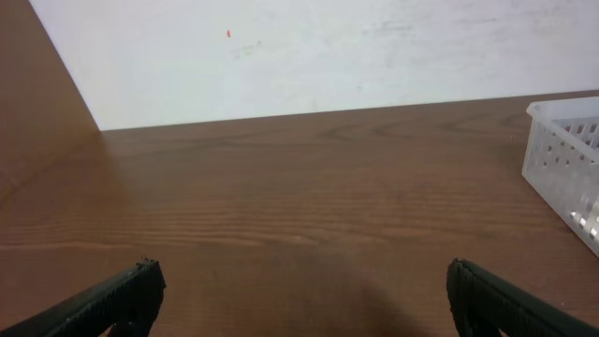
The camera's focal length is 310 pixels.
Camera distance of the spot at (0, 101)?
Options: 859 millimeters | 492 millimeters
492 millimeters
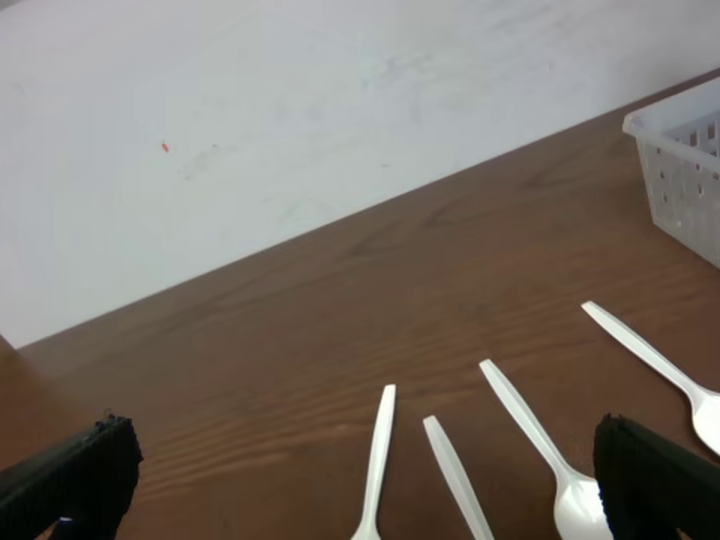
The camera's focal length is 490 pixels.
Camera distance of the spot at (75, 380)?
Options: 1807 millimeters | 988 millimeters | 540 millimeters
540 millimeters
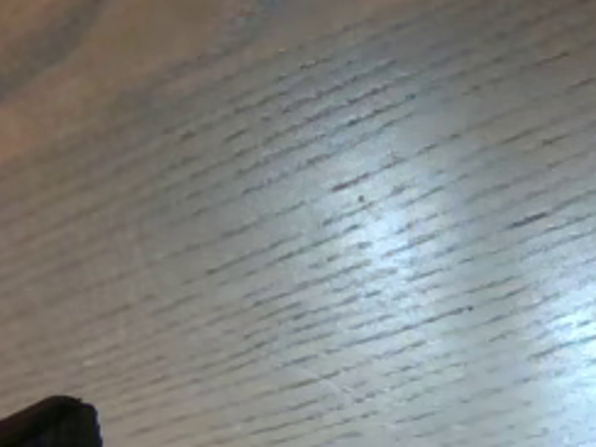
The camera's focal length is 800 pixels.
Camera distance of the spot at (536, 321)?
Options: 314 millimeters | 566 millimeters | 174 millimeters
174 millimeters
